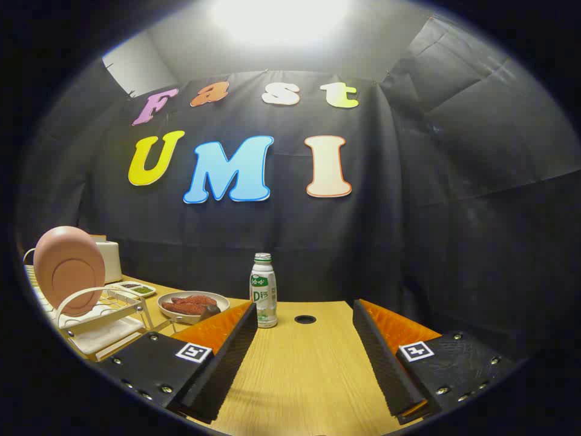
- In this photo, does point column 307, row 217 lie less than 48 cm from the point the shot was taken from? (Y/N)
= N
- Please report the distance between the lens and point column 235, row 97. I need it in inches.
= 30.5
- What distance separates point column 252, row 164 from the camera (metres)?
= 0.707
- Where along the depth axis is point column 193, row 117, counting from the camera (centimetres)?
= 75.5
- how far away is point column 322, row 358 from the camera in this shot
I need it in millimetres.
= 223
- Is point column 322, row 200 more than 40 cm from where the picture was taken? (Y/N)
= Y
